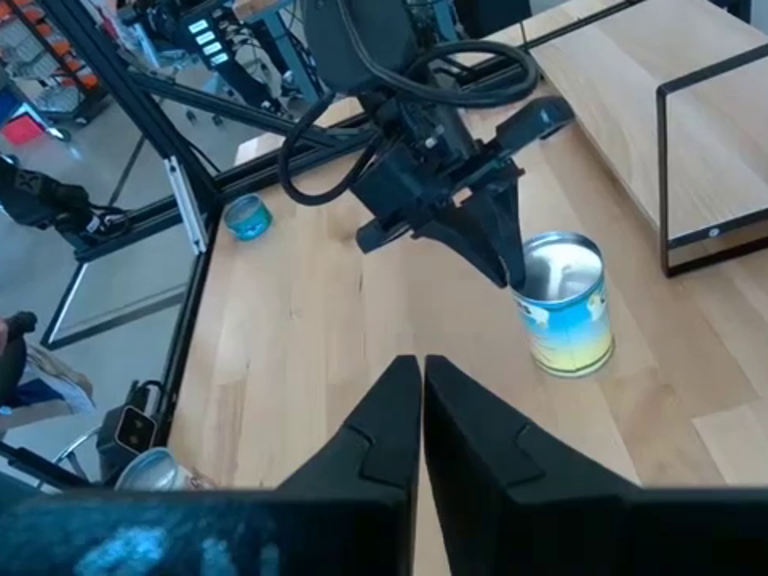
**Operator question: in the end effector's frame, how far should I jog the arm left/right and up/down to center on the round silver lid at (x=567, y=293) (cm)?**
Right: 12.0 centimetres, down: 7.7 centimetres.

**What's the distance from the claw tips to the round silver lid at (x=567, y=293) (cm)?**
27.7 centimetres.

